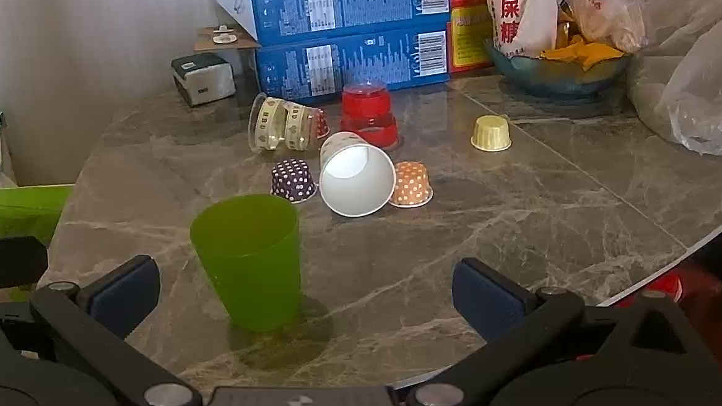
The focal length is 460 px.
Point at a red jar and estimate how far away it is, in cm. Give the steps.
Location: (368, 113)
Opposite edges: (341, 121), (392, 113)
Size in the image = sqrt((392 - 341)**2 + (121 - 113)**2) = 52 px
Actual size ~ 6.3 cm
Distance = focal length * actual size / size in the image = 460 * 6.3 / 52 = 55.7 cm
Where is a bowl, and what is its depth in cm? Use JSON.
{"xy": [554, 73], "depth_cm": 56.2}
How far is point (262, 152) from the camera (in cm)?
59.0
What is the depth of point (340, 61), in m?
0.698
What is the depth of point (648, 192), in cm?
38.0
